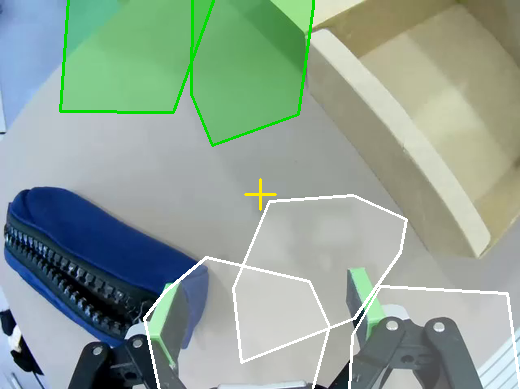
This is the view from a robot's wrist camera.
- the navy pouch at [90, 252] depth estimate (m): 0.201
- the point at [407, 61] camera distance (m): 0.245
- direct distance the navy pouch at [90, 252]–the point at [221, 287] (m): 0.115
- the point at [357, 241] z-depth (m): 0.237
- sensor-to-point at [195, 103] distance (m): 0.274
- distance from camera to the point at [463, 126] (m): 0.230
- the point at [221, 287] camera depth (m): 0.250
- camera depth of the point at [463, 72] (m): 0.235
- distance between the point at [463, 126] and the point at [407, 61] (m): 0.084
